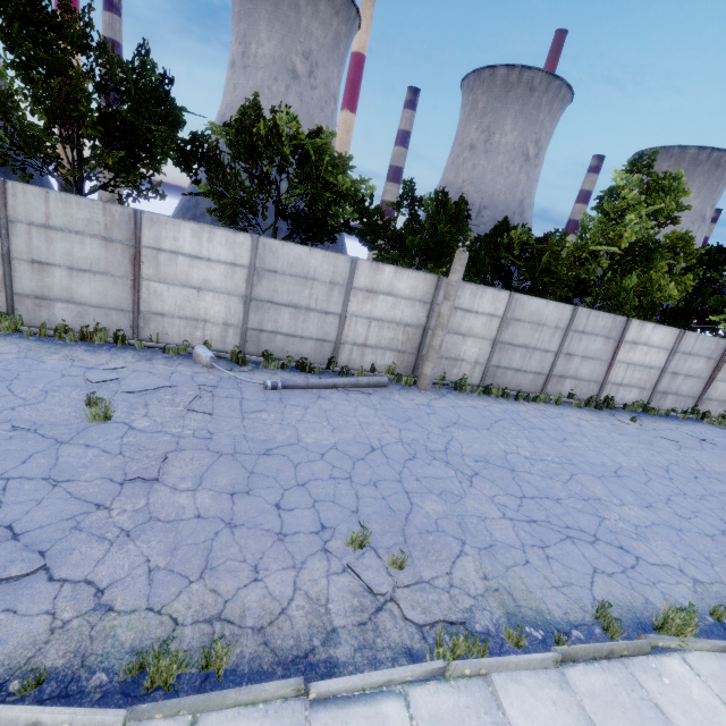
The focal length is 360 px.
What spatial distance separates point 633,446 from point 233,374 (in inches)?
498

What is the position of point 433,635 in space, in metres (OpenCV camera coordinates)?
(0.85, 3.27, 4.36)

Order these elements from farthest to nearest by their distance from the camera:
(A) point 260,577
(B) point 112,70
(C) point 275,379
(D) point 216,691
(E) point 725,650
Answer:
(B) point 112,70 > (C) point 275,379 > (E) point 725,650 > (A) point 260,577 > (D) point 216,691

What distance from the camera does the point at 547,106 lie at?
75.6 metres

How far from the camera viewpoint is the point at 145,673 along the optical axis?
3406mm

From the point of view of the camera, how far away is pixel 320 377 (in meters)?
11.2

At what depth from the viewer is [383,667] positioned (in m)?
3.91

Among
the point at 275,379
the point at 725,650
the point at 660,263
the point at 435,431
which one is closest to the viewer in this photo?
the point at 725,650

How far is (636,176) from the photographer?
49.2ft

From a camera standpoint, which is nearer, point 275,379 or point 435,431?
point 435,431

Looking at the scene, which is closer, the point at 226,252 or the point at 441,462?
the point at 441,462

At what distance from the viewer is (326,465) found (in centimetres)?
711

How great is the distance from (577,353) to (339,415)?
10.9 metres

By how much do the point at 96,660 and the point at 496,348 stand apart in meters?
13.2

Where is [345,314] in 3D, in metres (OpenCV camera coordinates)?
(-0.58, -1.59, 11.95)

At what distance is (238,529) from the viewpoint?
205 inches

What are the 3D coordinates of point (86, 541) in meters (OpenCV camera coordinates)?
(-3.44, 2.22, 4.52)

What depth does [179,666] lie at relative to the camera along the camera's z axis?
135 inches

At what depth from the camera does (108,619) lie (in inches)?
148

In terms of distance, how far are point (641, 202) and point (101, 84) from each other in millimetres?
21155

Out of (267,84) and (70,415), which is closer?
(70,415)

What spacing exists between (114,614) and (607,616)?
616cm

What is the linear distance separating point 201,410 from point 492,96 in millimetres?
93927
